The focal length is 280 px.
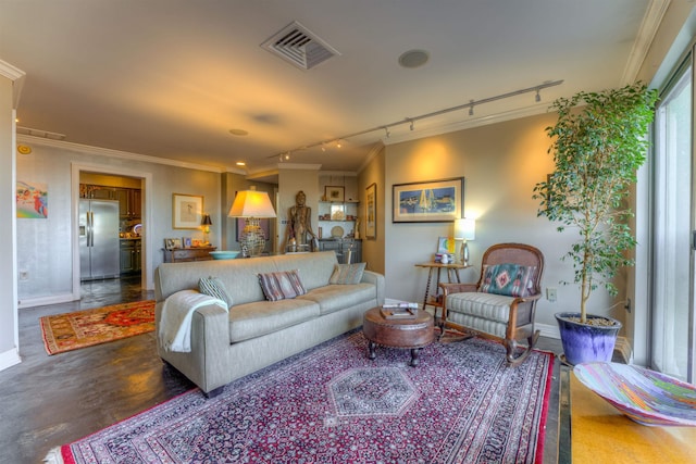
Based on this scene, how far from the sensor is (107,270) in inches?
256

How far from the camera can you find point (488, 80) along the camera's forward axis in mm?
2615

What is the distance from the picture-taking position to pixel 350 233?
21.4 ft

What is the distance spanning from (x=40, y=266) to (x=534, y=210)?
697 cm

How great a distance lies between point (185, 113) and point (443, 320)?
372cm

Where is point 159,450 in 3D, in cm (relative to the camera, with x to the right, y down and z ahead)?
(-96, 111, 144)

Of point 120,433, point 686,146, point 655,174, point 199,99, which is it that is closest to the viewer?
point 120,433

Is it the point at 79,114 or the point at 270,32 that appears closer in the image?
the point at 270,32

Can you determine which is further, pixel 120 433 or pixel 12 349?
pixel 12 349

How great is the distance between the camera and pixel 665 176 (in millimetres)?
2256

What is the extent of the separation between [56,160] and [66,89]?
99.3 inches

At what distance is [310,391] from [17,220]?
5.32 metres

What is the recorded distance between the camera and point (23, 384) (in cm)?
209

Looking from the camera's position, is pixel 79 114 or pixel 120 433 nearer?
pixel 120 433

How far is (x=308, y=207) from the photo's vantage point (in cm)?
588

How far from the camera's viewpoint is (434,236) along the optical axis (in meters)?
3.97

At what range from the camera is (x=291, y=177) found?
5.90 meters

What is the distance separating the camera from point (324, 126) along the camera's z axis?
3.82m

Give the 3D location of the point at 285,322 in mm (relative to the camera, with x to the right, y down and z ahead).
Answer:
(-525, 758, 2385)

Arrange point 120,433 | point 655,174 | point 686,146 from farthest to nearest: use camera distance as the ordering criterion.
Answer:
point 655,174, point 686,146, point 120,433

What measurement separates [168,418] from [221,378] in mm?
341

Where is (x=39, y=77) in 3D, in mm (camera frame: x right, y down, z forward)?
(-2790, -1398, 2570)

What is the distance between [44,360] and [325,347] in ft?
8.03
